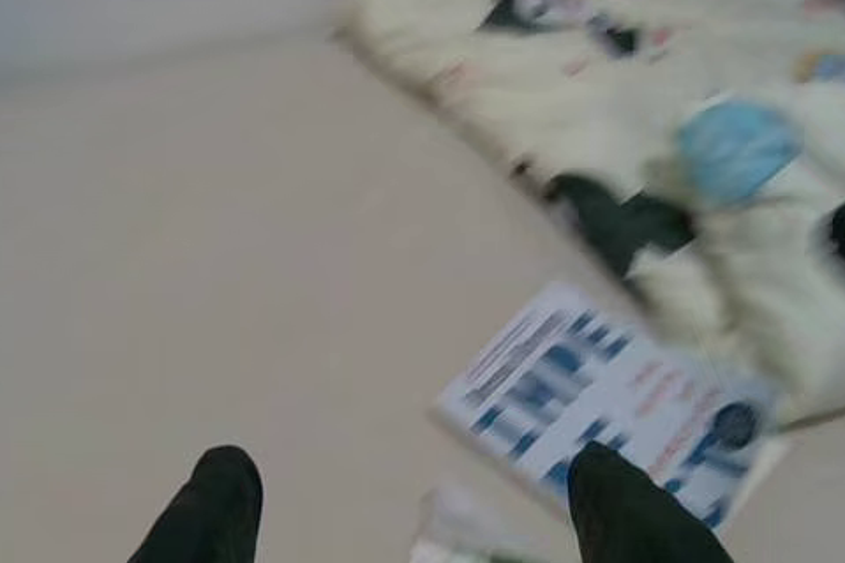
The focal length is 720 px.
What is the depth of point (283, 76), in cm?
81.5
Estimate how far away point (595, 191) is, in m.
0.588
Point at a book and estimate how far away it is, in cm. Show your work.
Location: (570, 378)
Endpoints: (479, 355), (750, 483)
Size in the image = √((750 - 479)² + (483 - 355)²) = 300 px
Physical size ≈ 18.5 cm
Depth = focal length · physical size / size in the image = 720 · 18.5 / 300 = 44.4 cm
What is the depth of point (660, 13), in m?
0.838
